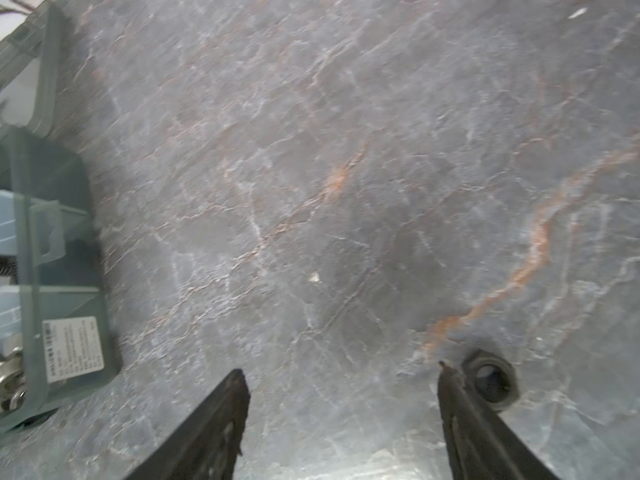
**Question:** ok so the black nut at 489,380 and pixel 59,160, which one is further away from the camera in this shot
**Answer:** pixel 59,160

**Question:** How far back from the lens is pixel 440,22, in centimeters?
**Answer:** 16.2 cm

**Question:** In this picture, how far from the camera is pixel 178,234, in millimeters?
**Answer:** 209 mm

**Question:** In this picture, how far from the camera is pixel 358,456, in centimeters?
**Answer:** 14.1 cm

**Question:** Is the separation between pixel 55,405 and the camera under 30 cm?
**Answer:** yep

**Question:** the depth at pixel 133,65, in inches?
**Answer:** 10.4 in

